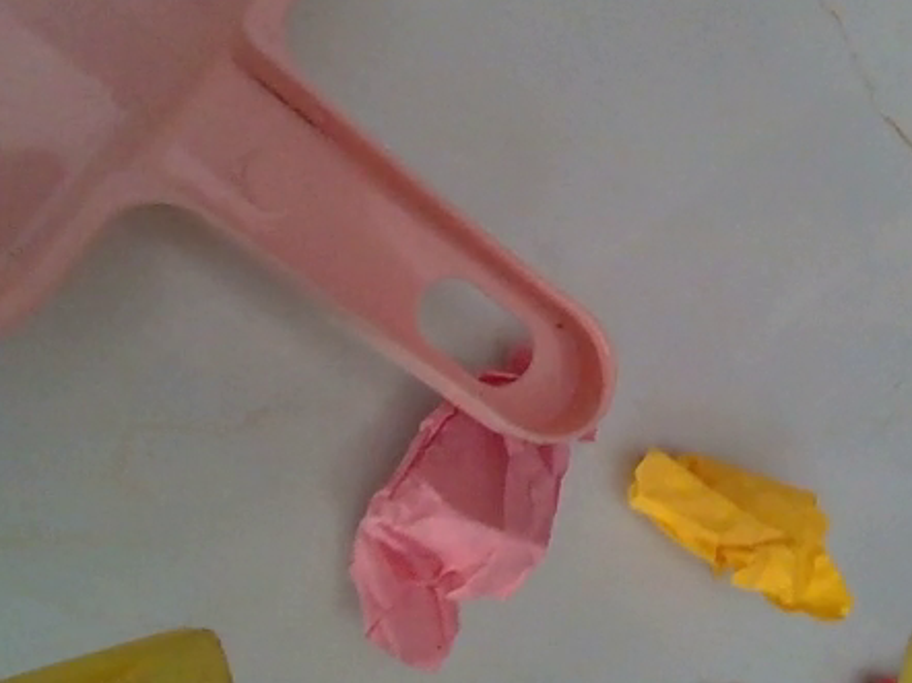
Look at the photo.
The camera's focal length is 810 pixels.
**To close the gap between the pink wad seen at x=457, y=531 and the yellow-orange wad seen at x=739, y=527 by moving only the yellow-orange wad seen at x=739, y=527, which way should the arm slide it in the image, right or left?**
left

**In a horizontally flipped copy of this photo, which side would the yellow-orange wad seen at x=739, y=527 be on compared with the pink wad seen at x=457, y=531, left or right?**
left

